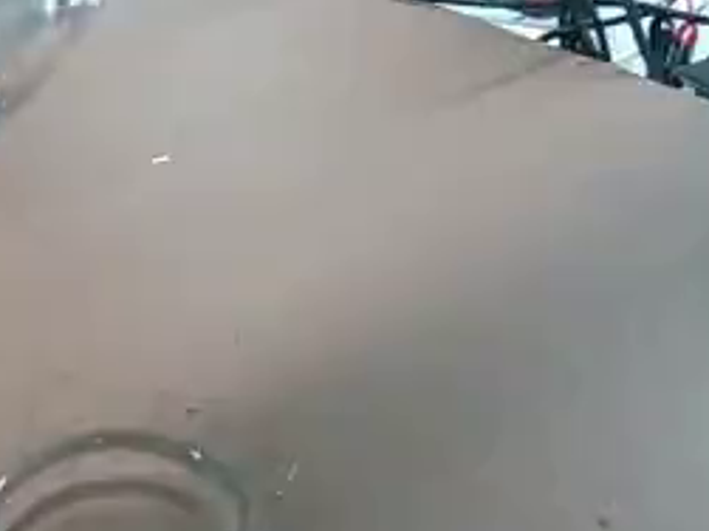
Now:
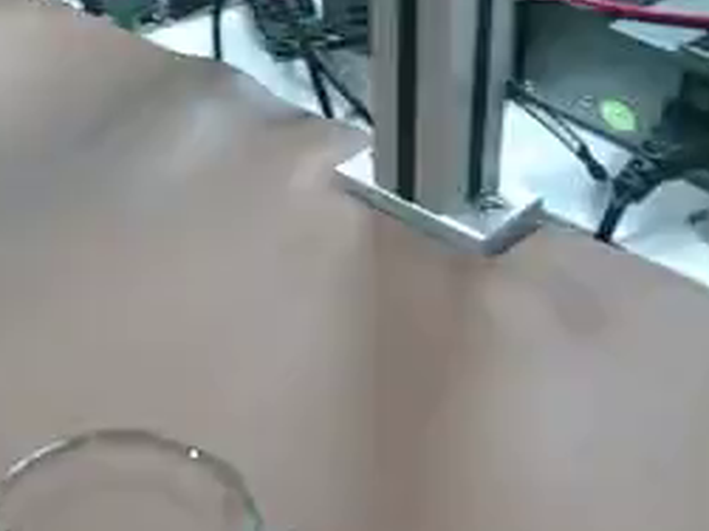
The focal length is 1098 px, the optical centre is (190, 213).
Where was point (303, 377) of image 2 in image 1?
out of view
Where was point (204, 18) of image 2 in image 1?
out of view
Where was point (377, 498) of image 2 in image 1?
out of view
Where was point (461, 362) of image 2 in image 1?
out of view
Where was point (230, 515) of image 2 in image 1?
moved
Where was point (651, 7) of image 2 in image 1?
out of view
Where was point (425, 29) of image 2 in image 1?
out of view
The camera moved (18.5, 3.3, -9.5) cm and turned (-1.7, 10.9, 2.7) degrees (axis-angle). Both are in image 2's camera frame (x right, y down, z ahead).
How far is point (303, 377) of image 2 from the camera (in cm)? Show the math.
Same point in image 1: out of view, so can't triangulate
Depth ≈ 38.5 cm
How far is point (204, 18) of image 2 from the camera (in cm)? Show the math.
Same point in image 1: out of view, so can't triangulate
Depth ≈ 65.4 cm
